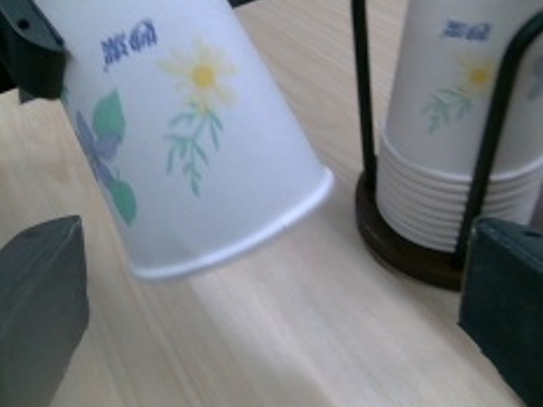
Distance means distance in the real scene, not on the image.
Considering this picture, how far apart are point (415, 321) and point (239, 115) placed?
0.454ft

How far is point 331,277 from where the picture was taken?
25.0cm

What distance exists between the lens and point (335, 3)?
48.8 cm

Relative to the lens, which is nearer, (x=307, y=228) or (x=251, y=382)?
(x=251, y=382)

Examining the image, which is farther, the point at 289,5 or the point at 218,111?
the point at 289,5

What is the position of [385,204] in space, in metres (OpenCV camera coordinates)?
(0.054, 0.001, 0.252)

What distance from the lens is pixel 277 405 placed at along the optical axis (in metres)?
0.204

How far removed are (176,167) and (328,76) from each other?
281 mm

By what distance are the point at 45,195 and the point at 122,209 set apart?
0.694 feet

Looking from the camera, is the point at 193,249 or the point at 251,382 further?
the point at 251,382

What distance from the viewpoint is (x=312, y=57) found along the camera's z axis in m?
0.414

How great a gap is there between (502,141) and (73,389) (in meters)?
0.205

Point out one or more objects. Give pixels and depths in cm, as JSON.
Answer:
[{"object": "cup", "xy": [193, 108], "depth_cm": 13.1}]

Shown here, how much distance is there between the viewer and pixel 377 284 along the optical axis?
9.63 inches

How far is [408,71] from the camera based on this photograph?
20.5 centimetres

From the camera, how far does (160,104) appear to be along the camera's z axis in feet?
0.426

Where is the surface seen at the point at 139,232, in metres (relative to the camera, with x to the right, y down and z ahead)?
(-0.037, 0.008, 0.140)

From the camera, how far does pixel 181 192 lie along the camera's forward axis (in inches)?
5.25
